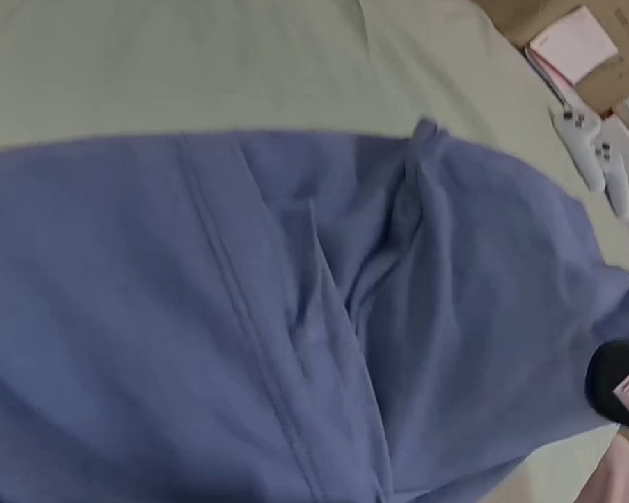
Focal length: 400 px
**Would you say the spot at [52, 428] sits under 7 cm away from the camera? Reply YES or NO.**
NO

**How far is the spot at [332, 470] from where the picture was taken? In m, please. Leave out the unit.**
0.106

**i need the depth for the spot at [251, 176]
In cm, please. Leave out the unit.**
15.2

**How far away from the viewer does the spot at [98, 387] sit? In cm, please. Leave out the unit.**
9.8

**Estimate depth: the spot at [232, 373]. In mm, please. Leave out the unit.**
115

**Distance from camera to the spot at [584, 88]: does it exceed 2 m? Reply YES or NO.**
NO

